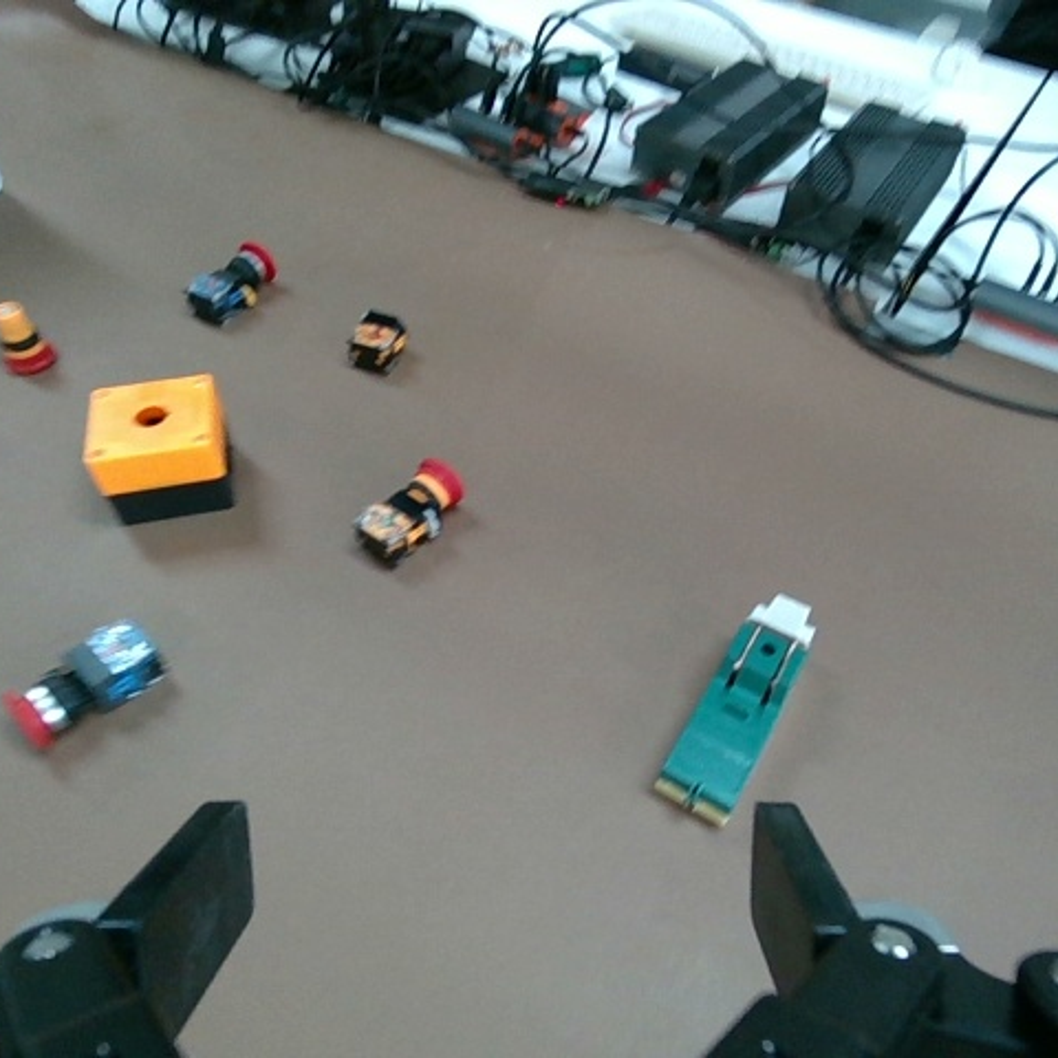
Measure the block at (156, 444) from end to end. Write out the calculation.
Real span ≈ 9.4 cm
Edge pixels: (146, 381), (168, 516)
Apparent span = √((168 - 146)² + (516 - 381)²) = 137 px
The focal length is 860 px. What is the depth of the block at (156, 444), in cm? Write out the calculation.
Depth = focal length × real span / apparent span = 860 × 9.4 / 137 = 59.0 cm
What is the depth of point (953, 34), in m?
1.275
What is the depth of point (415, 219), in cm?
85.7
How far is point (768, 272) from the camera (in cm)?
82.6
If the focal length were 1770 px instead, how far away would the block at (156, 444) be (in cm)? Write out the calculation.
Depth = focal length × real span / apparent span = 1770 × 9.4 / 137 = 121.4 cm
